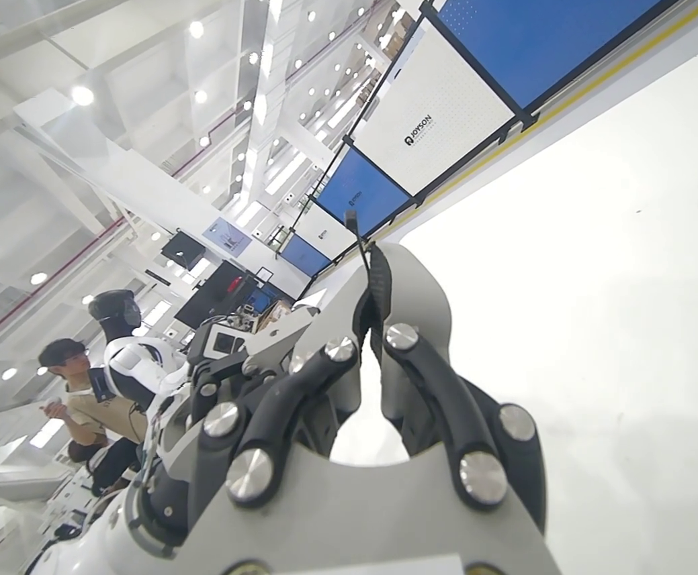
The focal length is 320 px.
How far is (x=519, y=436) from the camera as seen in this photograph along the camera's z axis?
0.070 meters

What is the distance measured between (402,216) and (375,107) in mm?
1221

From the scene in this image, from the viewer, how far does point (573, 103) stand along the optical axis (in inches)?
63.67

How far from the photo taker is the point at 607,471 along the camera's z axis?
161 mm

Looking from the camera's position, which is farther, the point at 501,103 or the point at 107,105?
the point at 107,105

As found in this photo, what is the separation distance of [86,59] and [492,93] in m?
5.622

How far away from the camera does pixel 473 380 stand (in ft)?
0.936

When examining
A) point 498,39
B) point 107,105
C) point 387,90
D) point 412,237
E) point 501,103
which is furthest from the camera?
point 107,105

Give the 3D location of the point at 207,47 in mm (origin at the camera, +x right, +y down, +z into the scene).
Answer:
(-2571, -4505, 5555)

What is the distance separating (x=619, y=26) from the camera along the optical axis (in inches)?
55.76

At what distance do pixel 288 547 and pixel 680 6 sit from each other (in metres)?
2.509

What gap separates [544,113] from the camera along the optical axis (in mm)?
1863

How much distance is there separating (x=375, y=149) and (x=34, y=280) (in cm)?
686.9

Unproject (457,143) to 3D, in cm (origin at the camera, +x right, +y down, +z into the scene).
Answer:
(96.9, -126.2, 245.2)

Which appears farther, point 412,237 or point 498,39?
point 498,39

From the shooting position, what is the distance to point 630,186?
0.253 metres

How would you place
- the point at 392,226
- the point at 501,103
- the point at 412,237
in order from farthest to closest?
1. the point at 392,226
2. the point at 501,103
3. the point at 412,237

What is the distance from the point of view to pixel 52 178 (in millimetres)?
5191

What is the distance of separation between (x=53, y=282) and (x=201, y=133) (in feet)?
13.003

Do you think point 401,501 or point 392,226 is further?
point 392,226

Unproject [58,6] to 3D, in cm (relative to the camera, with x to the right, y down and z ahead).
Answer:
(-402.0, -394.4, 427.7)

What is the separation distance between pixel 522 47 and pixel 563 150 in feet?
6.713

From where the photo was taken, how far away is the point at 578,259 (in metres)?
0.259
